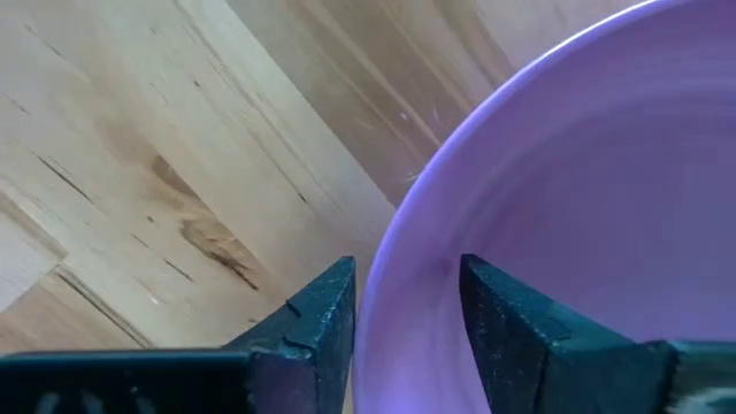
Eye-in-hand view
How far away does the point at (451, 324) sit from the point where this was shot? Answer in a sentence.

From where the picture was taken, the point at (451, 324) is about 117 mm away.

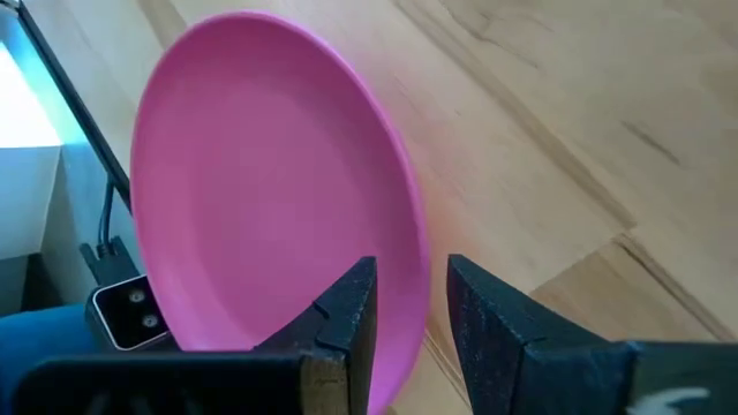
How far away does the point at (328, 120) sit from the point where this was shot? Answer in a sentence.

From where the picture was taken, the point at (328, 120) is about 159 mm away.

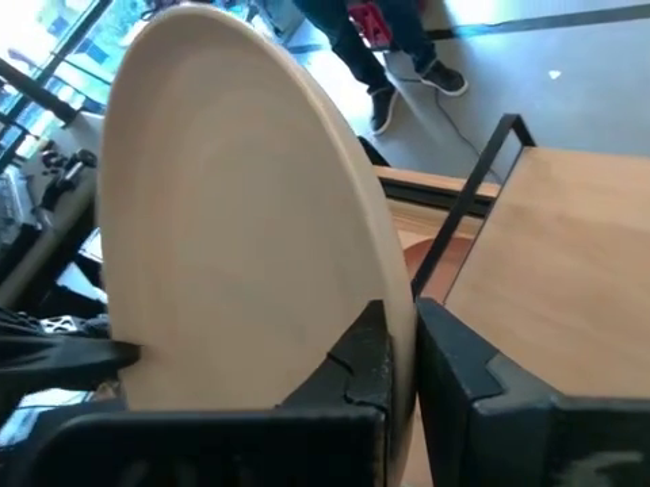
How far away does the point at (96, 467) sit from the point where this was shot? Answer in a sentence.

From where the picture was taken, the point at (96, 467) is about 37 mm away.

